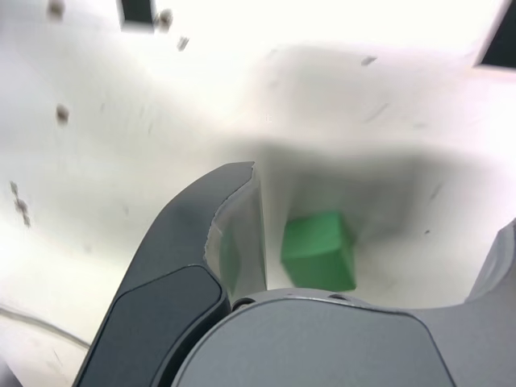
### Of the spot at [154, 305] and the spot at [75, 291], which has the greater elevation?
The spot at [154, 305] is higher.

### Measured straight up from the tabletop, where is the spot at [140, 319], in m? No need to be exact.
It's 0.15 metres up.

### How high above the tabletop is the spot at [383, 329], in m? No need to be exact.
It's 0.15 metres up.

